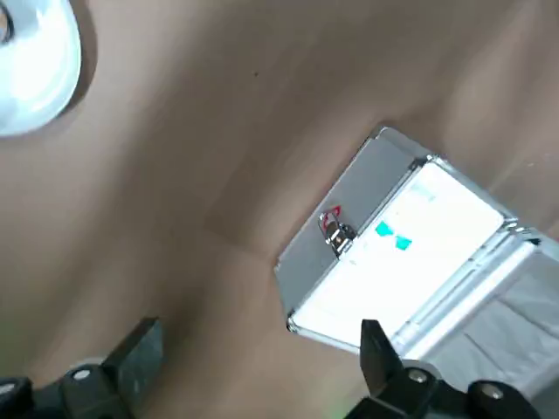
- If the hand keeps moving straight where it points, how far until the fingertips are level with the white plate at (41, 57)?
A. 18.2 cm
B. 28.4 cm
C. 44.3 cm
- A
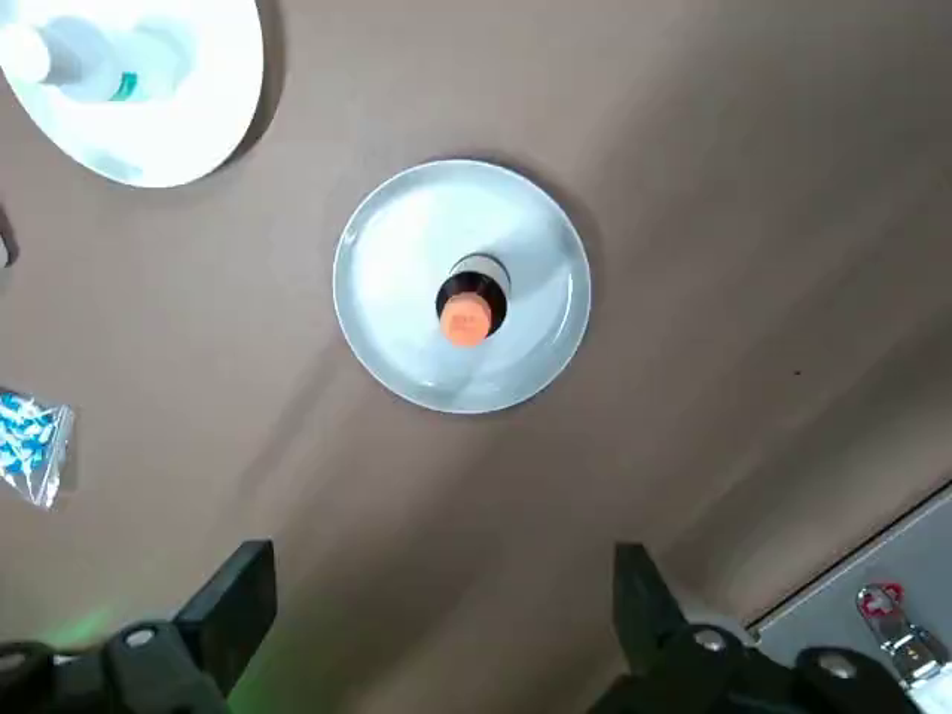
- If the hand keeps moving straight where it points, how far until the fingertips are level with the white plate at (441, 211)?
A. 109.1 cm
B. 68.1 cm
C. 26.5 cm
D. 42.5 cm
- C
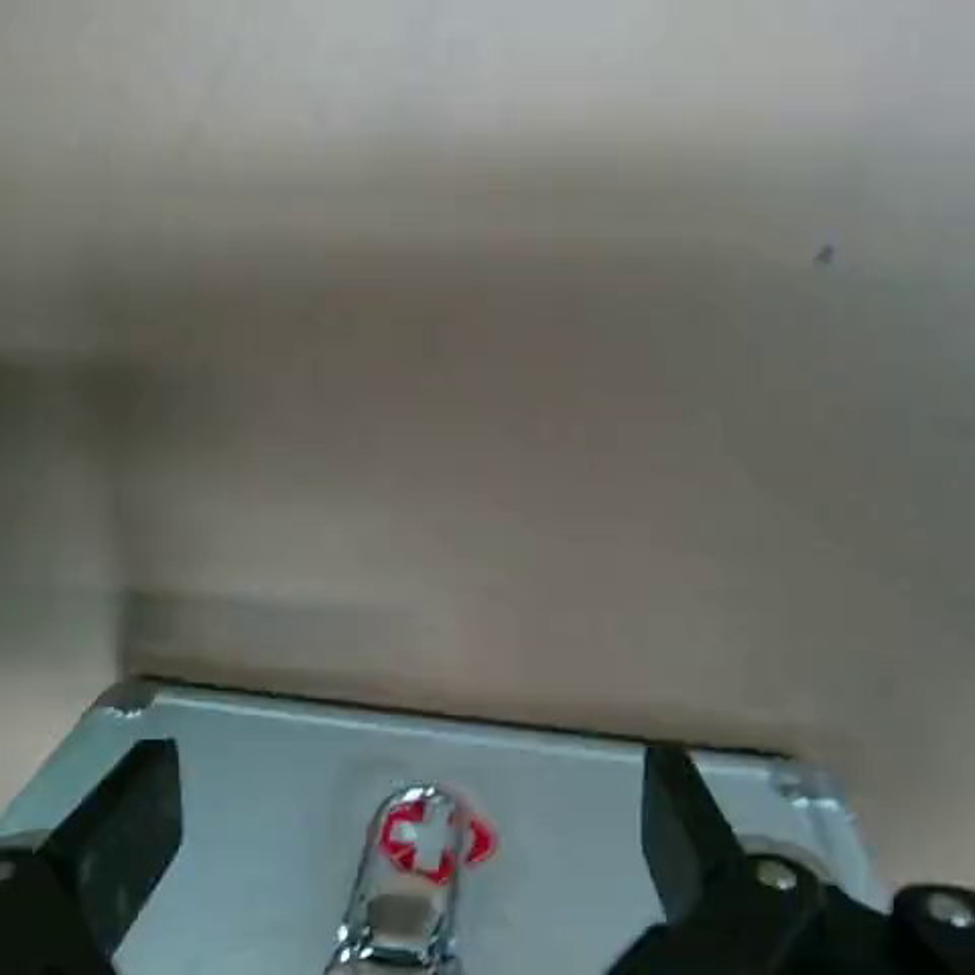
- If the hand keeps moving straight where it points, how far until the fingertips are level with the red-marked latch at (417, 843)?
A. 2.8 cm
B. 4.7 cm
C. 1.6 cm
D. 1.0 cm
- B
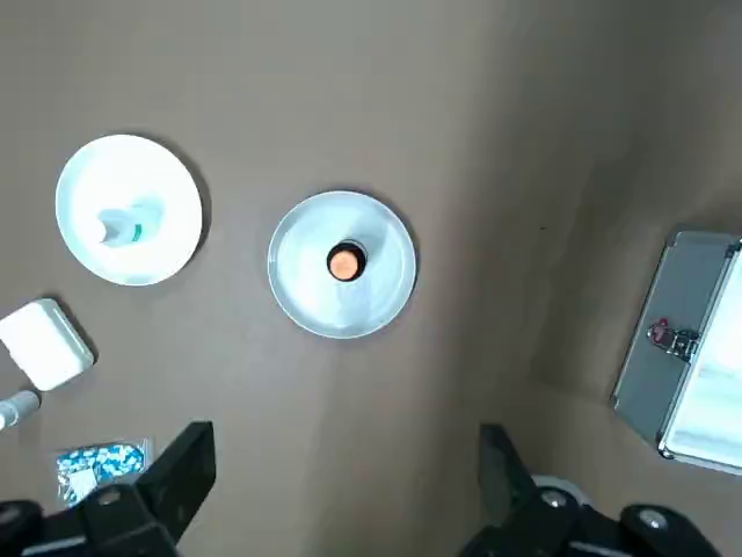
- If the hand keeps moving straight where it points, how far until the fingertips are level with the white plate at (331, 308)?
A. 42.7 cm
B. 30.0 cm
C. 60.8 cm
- A
